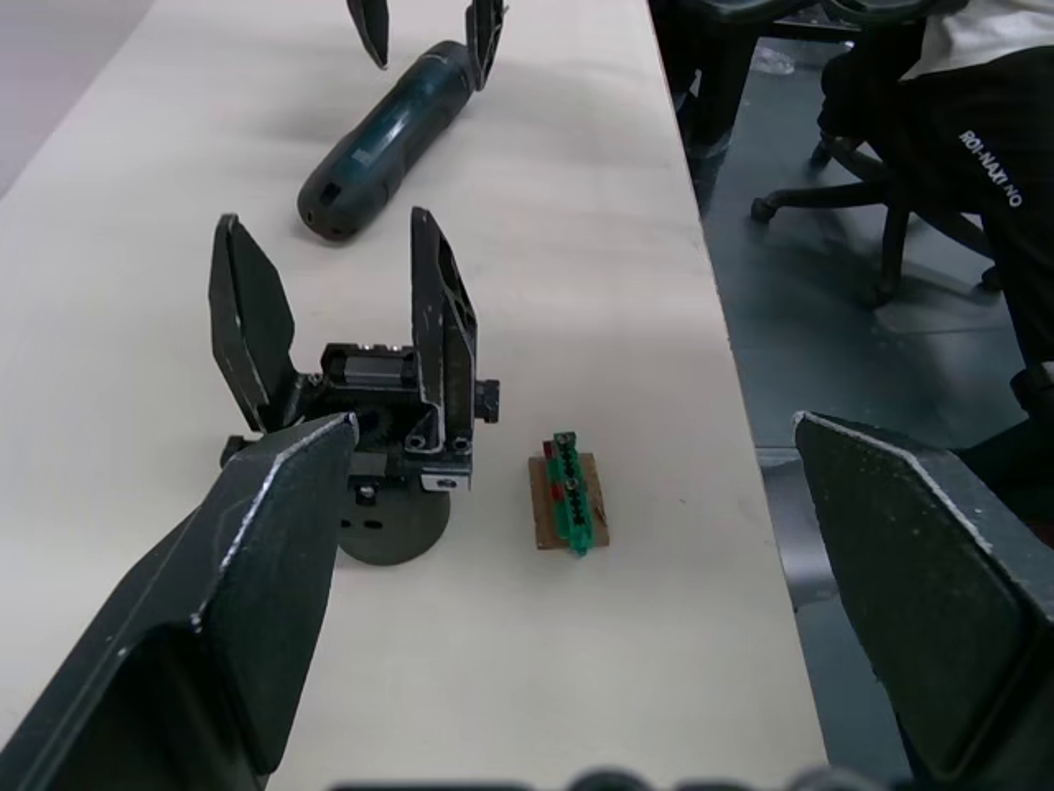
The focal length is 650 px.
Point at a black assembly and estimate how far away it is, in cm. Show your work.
Location: (397, 470)
Edge pixels: (244, 414), (476, 330)
Size in pixels = √((476 - 244)² + (414 - 330)²) = 247 px
Actual size ≈ 7.0 cm
Distance = focal length · actual size / size in pixels = 650 · 7.0 / 247 = 18.4 cm
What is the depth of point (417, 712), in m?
0.206
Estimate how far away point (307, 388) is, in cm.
20.5
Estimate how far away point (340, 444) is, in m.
0.092
